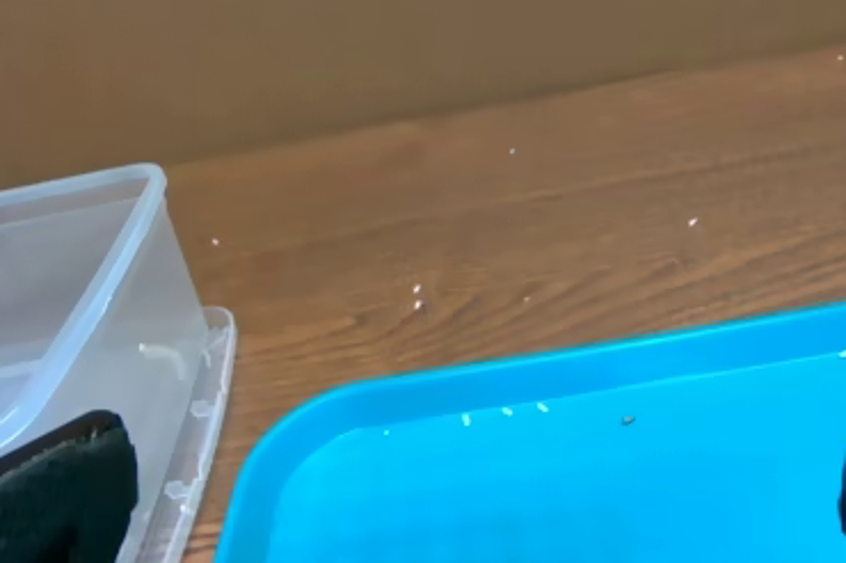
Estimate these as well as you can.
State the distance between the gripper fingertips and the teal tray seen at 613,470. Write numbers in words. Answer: Twenty-one centimetres
